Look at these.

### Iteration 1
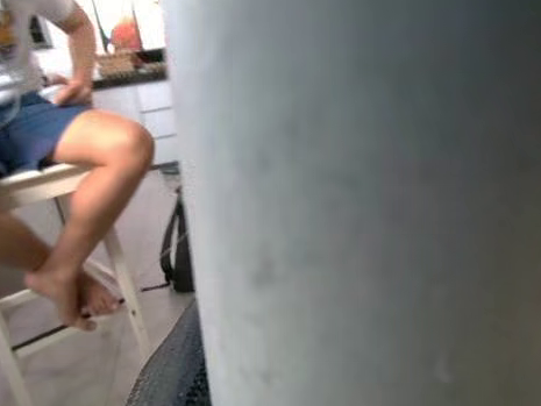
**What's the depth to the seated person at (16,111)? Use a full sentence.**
From where the picture was taken, the seated person at (16,111) is about 103 cm away.


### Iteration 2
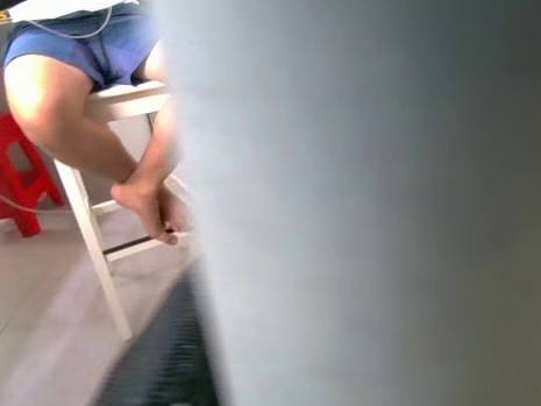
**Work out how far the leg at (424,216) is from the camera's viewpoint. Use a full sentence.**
The leg at (424,216) lies at roughly 5 cm from the camera.

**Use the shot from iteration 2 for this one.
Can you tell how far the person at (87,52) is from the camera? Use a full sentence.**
From the lens, the person at (87,52) is about 104 cm away.

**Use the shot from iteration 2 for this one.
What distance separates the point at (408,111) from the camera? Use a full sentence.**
Along the camera's viewing axis, the point at (408,111) is 4 cm out.

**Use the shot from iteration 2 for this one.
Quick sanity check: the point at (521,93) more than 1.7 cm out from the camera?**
Yes

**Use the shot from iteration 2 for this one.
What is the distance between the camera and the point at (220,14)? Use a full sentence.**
From the lens, the point at (220,14) is about 5 cm away.

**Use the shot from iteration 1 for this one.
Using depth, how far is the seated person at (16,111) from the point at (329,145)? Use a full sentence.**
The estimated distance from the point at (329,145) to the seated person at (16,111) is 114 cm.

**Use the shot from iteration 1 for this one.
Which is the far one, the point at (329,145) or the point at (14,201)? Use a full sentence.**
Looking at the point at (329,145) and the point at (14,201), the one further back is the point at (14,201).

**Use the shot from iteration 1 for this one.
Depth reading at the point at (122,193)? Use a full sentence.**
Relative to the camera, the point at (122,193) sits at a depth of 107 cm.

